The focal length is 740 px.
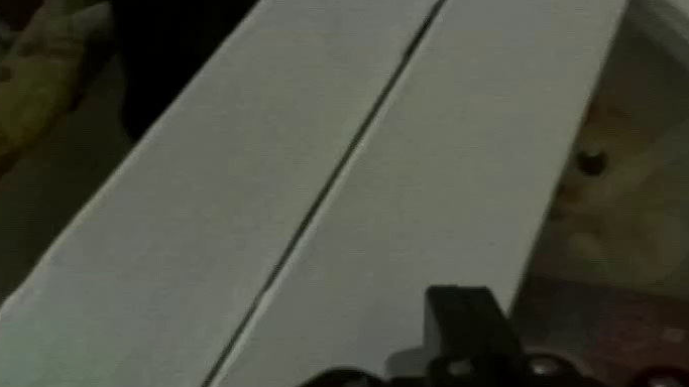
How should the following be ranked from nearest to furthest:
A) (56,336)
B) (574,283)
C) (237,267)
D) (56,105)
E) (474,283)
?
(56,336)
(237,267)
(474,283)
(56,105)
(574,283)

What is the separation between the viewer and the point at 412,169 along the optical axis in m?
0.208

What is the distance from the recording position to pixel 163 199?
176 mm

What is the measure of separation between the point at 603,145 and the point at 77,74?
27.8 centimetres

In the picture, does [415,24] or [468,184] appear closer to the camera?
[468,184]

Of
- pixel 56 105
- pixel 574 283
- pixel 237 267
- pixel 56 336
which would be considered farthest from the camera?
pixel 574 283

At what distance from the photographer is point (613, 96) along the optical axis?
35.5 cm

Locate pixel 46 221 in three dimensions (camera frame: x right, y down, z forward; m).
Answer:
(-0.240, 0.023, 0.592)

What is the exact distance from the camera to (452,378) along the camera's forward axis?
4.82 inches

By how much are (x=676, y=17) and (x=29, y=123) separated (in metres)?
0.316

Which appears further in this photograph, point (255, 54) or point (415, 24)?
point (415, 24)

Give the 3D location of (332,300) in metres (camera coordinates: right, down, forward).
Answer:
(-0.003, 0.027, 0.181)

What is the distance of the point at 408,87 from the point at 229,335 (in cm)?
9.4

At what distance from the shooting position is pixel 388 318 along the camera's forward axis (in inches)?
7.28

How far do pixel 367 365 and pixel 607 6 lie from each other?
17.2 cm

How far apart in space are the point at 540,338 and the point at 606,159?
14.6cm

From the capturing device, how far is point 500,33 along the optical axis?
246 mm

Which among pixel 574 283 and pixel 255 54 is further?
pixel 574 283

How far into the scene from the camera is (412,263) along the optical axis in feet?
0.638

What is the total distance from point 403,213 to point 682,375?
3.62 inches

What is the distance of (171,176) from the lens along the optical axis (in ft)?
0.588

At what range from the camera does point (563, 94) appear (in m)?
0.246

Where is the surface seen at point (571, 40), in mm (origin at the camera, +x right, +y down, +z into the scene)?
(78, -52, 259)
